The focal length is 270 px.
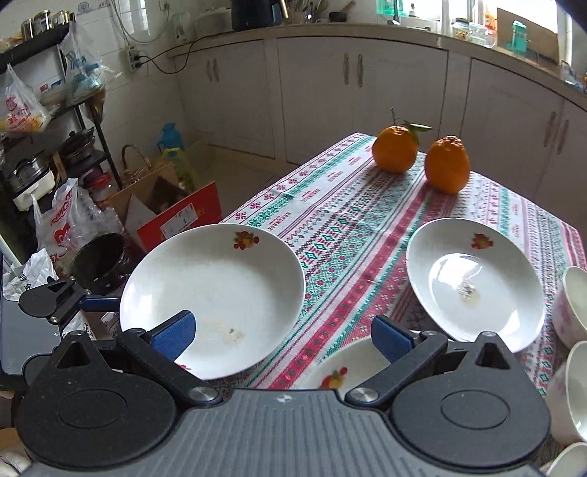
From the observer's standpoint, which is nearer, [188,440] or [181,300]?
[188,440]

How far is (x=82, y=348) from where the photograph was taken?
0.066 meters

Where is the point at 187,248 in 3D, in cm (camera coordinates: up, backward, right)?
(0.3, -29.7, -10.9)

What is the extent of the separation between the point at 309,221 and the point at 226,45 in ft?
4.320

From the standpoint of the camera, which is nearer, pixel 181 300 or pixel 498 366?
pixel 498 366

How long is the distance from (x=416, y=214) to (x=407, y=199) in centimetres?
3.7

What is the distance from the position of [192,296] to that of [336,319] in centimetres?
14.7

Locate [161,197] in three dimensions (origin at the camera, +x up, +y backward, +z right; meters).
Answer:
(0.221, -1.012, -0.496)

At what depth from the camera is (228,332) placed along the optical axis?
0.777 feet

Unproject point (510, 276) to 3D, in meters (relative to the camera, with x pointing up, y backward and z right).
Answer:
(-0.029, -0.242, 0.270)

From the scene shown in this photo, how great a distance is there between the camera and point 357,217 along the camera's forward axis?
34.8 cm

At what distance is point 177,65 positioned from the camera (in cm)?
135.1

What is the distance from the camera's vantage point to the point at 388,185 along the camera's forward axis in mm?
401

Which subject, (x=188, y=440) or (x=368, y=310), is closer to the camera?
(x=188, y=440)

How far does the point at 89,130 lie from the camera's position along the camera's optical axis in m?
1.024

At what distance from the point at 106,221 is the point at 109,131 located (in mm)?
744

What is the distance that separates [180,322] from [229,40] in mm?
1466

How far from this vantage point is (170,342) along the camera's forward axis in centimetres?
10.5

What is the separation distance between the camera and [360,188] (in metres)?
0.394

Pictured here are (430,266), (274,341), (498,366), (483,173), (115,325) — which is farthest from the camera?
(483,173)

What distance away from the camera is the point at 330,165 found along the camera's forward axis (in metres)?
0.441

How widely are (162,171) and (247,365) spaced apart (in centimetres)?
99.6

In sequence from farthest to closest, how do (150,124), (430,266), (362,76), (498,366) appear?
(150,124) → (362,76) → (430,266) → (498,366)
